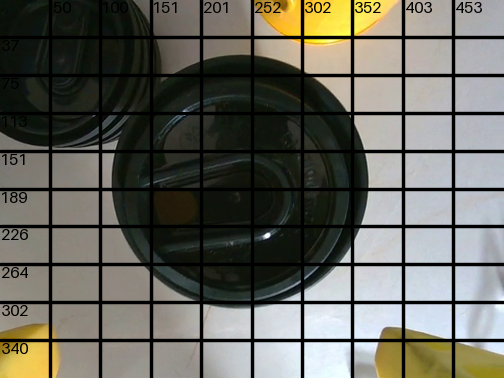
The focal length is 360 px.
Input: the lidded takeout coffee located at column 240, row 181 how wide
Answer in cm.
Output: 8.5cm
